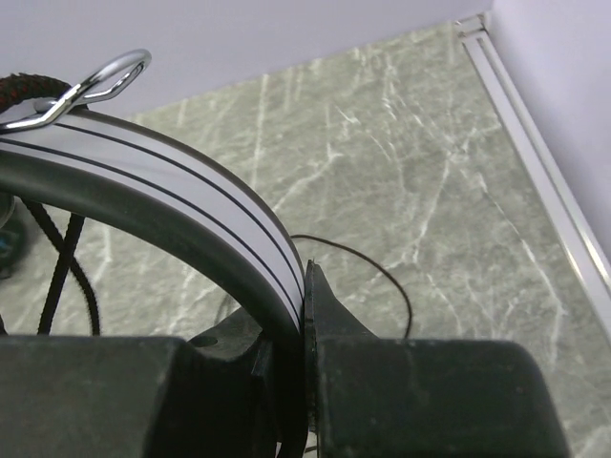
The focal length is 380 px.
Q1. What's the distance between the spot at pixel column 249, row 129 and the spot at pixel column 165, row 216?
1) 106.1cm
2) 31.6cm
3) 17.2cm
4) 57.9cm
A1. 4

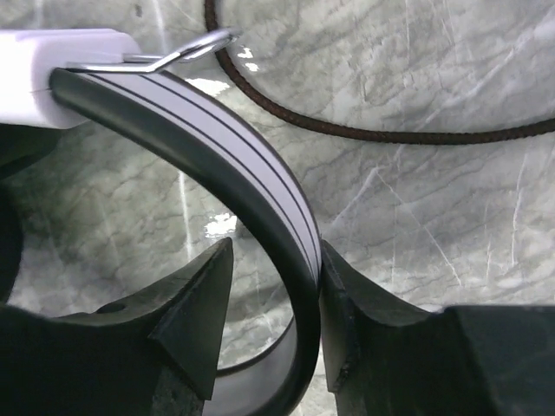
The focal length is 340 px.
Q2. What's the distance between the spot at pixel column 251, row 156 and the spot at pixel column 132, row 87?
1) 4.6cm
2) 3.3cm
A2. 2

